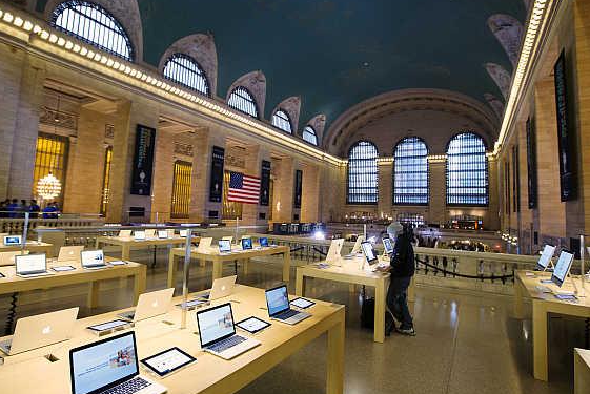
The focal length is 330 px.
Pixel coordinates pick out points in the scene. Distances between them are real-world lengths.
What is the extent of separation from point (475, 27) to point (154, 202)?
63.3 ft

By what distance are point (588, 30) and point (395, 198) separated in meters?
25.3

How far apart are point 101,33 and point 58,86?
2826 millimetres

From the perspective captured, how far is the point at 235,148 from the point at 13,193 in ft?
53.1

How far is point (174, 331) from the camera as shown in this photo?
2.63 metres

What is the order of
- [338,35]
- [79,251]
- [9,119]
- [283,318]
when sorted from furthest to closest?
1. [338,35]
2. [9,119]
3. [79,251]
4. [283,318]

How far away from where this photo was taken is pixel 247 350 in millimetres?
2340

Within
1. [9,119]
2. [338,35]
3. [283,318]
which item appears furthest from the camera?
[338,35]

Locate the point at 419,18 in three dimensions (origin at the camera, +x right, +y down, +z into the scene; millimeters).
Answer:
(6294, -9119, 16727)

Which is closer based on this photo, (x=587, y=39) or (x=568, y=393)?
(x=568, y=393)

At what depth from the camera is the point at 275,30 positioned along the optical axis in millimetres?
17555

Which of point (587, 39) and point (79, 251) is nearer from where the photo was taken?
point (79, 251)

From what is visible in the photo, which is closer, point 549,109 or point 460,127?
point 549,109

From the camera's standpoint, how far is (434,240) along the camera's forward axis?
17.0 m

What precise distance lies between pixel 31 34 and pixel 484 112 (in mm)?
28629

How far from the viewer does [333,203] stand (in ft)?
109

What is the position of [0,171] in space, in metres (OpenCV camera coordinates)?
(-9.22, -0.79, 9.84)

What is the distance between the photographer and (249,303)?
3.53 m

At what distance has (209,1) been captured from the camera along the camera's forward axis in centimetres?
1436

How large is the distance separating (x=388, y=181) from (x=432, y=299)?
86.2ft

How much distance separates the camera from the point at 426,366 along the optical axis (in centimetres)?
398

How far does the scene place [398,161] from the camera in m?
32.4

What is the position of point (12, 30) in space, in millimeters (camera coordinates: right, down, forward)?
(-9086, -5334, 9973)
